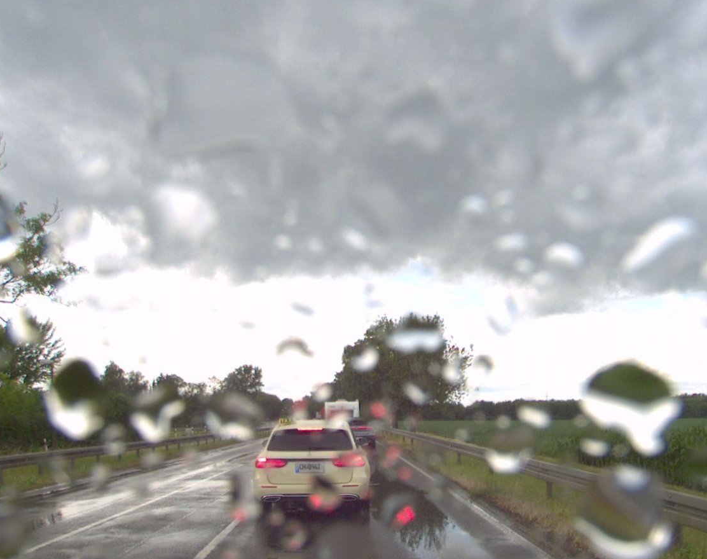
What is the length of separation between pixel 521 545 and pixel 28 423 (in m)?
43.8

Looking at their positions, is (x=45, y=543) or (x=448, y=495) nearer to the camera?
(x=45, y=543)

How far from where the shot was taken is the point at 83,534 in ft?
25.0

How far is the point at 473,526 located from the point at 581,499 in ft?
9.36

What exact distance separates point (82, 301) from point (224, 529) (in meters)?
17.4

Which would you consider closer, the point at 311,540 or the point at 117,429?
the point at 311,540

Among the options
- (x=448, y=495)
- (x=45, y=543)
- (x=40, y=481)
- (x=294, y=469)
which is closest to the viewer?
(x=45, y=543)

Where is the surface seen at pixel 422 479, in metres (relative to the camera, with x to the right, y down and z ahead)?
(1.62, 4.62, 13.93)

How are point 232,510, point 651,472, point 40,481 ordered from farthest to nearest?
point 651,472, point 40,481, point 232,510

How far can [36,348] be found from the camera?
55.4 metres

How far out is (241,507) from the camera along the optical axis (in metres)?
9.93

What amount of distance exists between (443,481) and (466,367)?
43.0 m

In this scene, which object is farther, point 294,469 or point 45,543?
point 294,469

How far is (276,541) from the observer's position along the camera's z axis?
774 centimetres

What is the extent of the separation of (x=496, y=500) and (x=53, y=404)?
146ft

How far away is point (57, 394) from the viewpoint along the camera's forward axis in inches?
1836

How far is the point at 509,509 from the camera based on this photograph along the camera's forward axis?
362 inches

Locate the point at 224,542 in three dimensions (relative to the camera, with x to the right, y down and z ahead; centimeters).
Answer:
(-158, 311, 699)

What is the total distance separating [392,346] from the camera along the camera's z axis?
190ft

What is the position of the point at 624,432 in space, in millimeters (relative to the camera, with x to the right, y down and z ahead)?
(10667, 5940, 23778)

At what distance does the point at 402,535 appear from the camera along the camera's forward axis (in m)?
7.42

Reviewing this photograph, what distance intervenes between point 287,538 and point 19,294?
17.1 metres

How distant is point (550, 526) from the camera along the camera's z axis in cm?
756
